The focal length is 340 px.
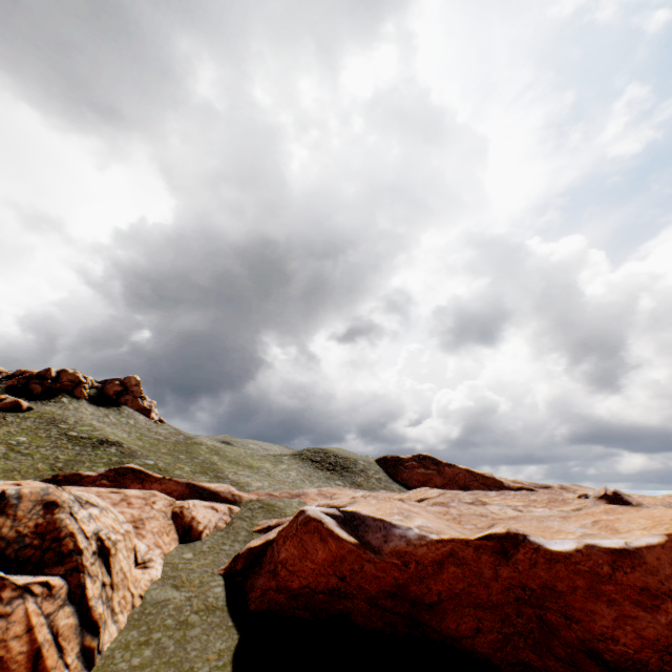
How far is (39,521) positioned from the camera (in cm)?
1514

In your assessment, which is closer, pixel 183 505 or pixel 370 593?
pixel 370 593

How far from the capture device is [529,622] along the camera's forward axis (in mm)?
16219

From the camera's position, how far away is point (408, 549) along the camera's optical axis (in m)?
17.2

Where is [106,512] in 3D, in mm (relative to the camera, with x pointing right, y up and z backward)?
(-12835, -9898, -18797)

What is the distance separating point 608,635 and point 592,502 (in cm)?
2229

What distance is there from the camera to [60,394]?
5619 cm

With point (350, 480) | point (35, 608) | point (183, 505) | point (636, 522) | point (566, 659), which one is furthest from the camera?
point (350, 480)

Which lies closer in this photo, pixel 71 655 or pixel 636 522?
pixel 71 655

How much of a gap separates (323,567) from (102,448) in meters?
38.2

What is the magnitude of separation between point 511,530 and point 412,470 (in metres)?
48.7

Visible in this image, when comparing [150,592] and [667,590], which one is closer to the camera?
[667,590]

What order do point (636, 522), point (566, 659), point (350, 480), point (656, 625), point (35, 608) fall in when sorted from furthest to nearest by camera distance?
point (350, 480) → point (636, 522) → point (566, 659) → point (656, 625) → point (35, 608)

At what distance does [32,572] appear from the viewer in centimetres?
1375

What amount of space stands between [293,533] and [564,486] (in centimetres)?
6722

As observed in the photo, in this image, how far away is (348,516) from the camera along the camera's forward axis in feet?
64.5

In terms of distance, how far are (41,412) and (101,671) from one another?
4937 centimetres

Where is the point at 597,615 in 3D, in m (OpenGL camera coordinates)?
(11.46, -12.24, -14.70)

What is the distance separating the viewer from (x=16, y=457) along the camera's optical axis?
3525 cm

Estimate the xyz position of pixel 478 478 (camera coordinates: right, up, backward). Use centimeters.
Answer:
(2543, -2543, -6006)

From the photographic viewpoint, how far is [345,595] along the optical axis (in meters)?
18.2

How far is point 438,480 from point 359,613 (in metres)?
46.3

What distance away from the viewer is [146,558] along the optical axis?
21.7m
